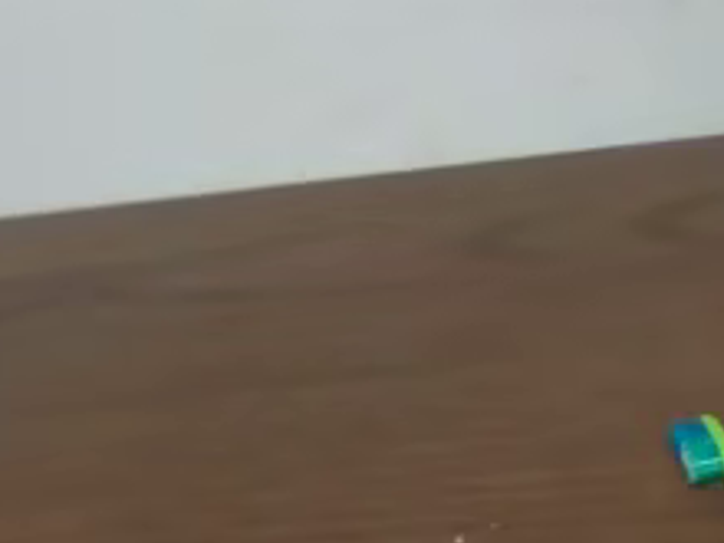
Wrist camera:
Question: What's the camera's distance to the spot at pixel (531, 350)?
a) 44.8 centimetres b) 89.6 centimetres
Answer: a) 44.8 centimetres

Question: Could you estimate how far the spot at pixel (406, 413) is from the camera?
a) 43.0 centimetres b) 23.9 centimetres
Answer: a) 43.0 centimetres

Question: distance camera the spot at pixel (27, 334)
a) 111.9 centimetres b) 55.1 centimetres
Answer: b) 55.1 centimetres

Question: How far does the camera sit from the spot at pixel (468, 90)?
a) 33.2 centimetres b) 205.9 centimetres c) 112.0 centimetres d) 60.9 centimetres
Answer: d) 60.9 centimetres

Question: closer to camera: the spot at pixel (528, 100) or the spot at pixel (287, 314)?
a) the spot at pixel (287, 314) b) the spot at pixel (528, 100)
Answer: a) the spot at pixel (287, 314)

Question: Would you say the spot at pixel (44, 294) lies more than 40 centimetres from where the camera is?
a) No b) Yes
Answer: b) Yes

